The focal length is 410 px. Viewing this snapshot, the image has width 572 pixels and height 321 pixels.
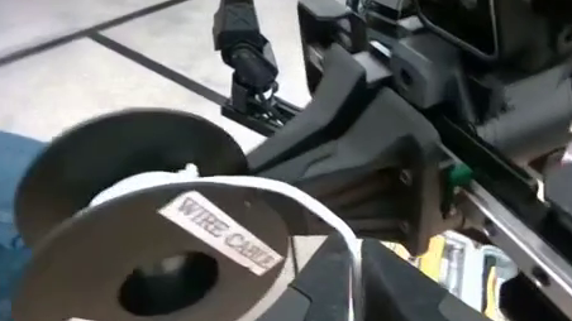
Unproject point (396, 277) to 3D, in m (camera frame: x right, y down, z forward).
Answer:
(0.022, 0.023, 0.077)

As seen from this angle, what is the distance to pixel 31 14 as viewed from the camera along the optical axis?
90.98 inches

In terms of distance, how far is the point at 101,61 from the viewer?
6.755ft

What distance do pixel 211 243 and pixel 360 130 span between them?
60 mm

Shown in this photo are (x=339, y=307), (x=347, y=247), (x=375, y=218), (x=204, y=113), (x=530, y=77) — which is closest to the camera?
(x=339, y=307)

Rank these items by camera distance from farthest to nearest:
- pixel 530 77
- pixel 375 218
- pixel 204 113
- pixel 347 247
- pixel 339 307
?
pixel 204 113
pixel 375 218
pixel 530 77
pixel 347 247
pixel 339 307

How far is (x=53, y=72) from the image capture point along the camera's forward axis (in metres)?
1.953

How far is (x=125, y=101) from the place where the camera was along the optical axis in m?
1.849

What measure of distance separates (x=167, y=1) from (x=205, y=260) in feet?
9.122

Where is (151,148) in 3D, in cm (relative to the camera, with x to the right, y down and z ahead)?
(-3.6, -0.3, 11.3)

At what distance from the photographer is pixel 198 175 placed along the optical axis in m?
0.123

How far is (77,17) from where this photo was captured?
7.711 feet

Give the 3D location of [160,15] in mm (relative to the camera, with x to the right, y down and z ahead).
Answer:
(-723, -836, 2475)

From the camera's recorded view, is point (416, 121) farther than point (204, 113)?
No

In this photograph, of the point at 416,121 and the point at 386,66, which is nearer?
the point at 416,121

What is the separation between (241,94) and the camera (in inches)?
23.72

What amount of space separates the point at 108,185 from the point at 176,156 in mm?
19

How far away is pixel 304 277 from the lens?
0.078 metres

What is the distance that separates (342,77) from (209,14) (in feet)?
8.485

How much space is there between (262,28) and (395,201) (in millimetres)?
2484

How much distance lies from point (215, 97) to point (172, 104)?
0.195m

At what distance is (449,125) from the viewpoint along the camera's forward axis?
0.427 ft

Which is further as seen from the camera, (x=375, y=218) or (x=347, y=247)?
(x=375, y=218)
